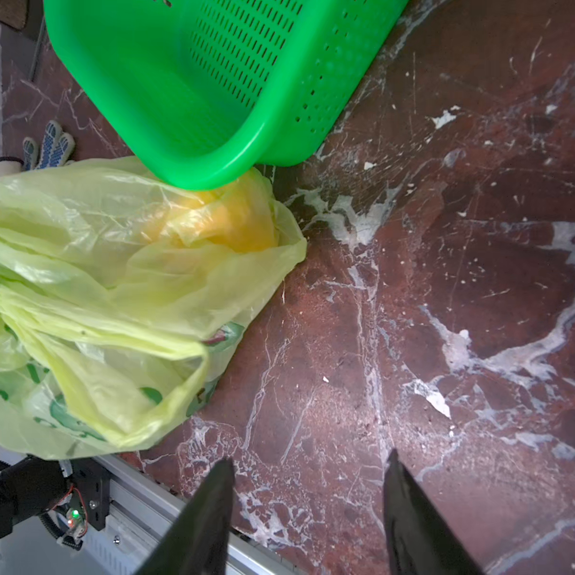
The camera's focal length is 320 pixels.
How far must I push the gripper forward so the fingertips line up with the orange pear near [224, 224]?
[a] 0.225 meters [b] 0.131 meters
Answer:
b
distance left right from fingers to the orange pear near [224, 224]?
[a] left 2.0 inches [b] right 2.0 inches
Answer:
a
